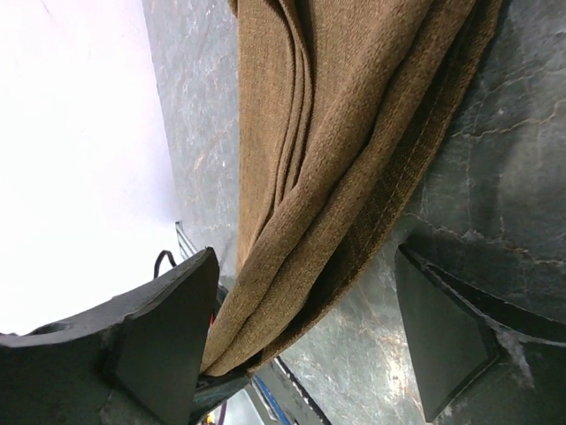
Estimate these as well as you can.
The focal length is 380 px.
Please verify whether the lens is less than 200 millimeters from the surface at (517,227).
Yes.
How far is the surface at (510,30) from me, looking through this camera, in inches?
3.6 inches from the camera.
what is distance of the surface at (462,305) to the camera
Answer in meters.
About 0.087 meters from the camera.
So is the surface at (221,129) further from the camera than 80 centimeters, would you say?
No.
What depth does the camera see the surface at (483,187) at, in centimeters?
About 10.9 centimeters.
